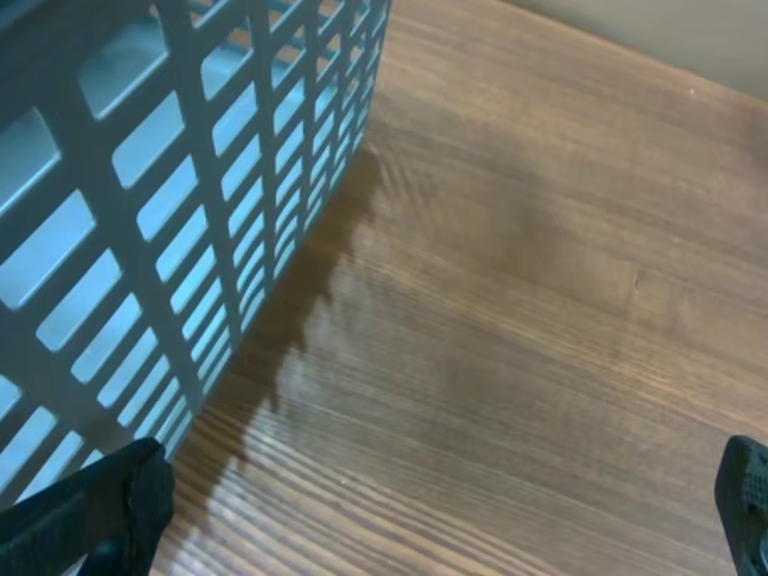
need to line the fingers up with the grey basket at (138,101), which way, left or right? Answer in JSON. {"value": "left"}
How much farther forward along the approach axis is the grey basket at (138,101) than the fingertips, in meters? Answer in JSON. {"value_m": 0.055}
